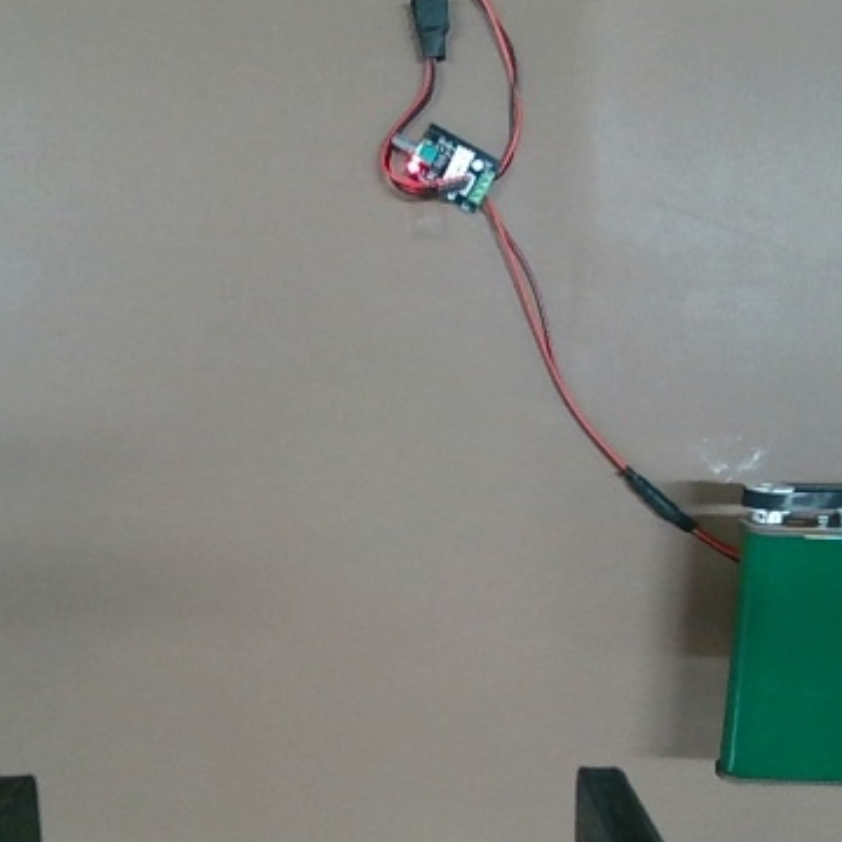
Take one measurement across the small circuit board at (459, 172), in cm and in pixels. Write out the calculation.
Actual size ≈ 5.0 cm
Endpoints: (415, 148), (489, 189)
Size in pixels = √((489 − 415)² + (189 − 148)²) = 85 px
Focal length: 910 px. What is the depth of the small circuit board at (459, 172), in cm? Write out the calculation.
Depth = focal length × actual size ÷ size in pixels = 910 × 5.0 ÷ 85 = 53.5 cm
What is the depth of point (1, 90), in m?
0.538
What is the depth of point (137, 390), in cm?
56.6
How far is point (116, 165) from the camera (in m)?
0.546
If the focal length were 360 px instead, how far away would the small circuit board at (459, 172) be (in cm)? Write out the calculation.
Depth = focal length × actual size ÷ size in pixels = 360 × 5.0 ÷ 85 = 21.2 cm
